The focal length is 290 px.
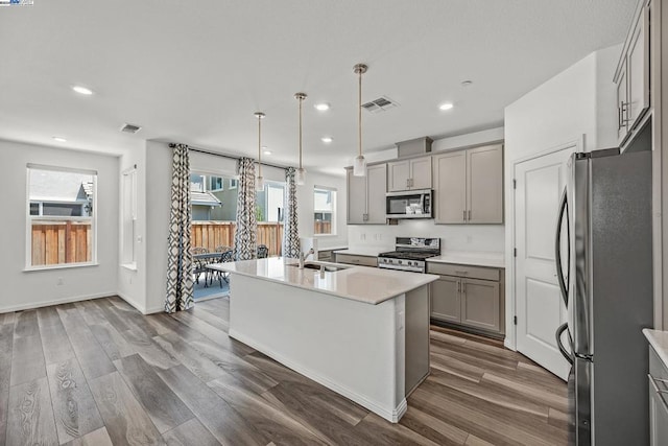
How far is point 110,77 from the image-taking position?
254 centimetres

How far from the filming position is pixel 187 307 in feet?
15.5

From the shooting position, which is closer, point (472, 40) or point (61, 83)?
point (472, 40)

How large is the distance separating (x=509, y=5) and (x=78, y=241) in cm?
677

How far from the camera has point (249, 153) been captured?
522cm

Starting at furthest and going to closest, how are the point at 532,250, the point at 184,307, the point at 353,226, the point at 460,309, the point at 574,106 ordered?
1. the point at 353,226
2. the point at 184,307
3. the point at 460,309
4. the point at 532,250
5. the point at 574,106

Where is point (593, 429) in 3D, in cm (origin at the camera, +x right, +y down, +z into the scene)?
(127, 101, 144)

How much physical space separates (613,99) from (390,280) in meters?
2.14

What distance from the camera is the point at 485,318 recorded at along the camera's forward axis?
345cm

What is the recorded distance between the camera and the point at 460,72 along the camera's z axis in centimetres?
250

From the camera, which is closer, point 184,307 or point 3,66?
point 3,66

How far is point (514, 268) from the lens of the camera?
3.10 m

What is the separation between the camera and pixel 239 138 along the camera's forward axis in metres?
4.37

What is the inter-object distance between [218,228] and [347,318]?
500 cm

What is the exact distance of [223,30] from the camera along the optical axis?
1.95 metres

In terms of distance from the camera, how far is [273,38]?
6.63ft

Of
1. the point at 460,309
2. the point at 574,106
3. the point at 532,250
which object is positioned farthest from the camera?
the point at 460,309

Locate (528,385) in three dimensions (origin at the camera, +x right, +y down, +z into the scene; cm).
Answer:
(164, 137, 246)

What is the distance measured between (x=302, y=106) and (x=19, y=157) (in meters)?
4.70

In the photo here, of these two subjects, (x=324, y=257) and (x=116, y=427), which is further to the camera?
(x=324, y=257)

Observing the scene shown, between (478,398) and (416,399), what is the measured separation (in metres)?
0.48

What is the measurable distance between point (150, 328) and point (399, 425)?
3423mm

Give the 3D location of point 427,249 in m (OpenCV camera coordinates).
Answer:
(1.44, 0.40, 4.53)
